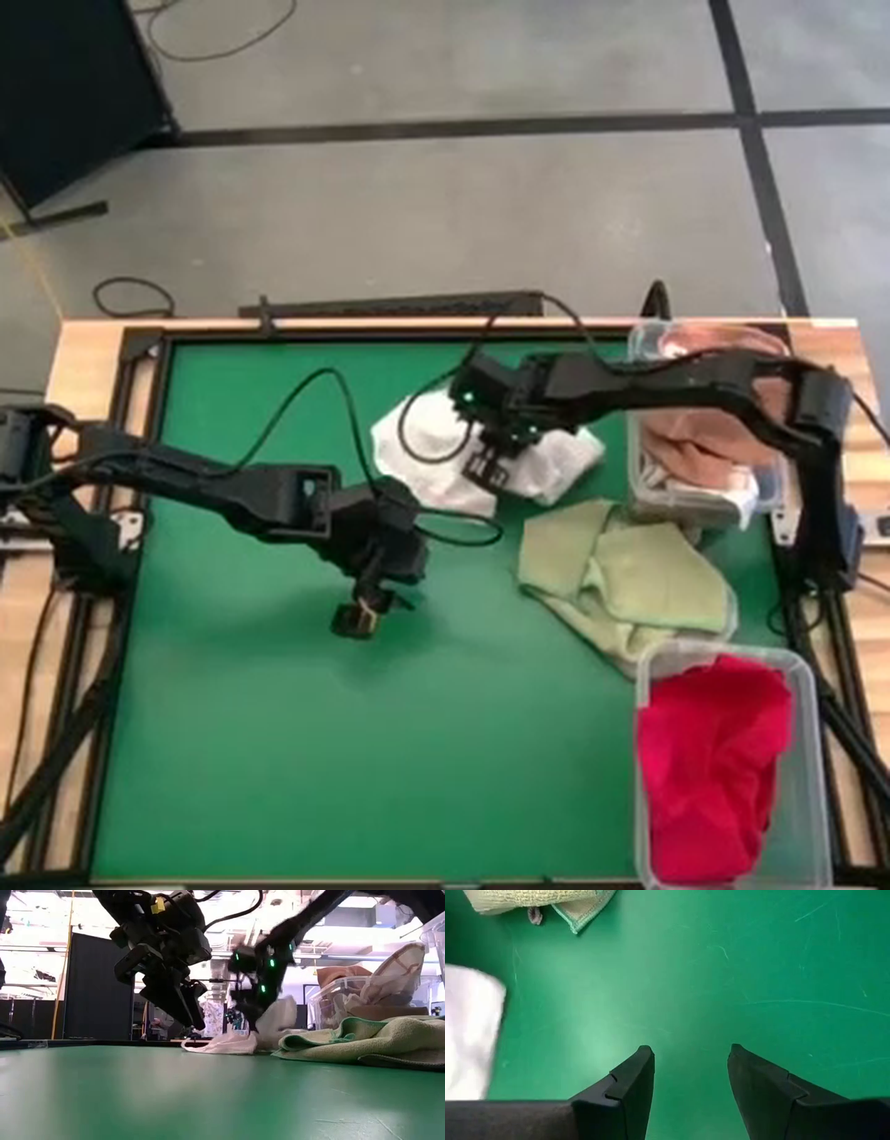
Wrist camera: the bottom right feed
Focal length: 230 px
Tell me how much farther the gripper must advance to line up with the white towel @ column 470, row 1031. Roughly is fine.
~0.05 m
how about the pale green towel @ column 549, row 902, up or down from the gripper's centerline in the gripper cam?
up
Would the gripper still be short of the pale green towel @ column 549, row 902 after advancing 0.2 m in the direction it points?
nope
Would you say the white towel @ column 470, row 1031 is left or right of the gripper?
left
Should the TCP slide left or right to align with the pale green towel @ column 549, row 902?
left
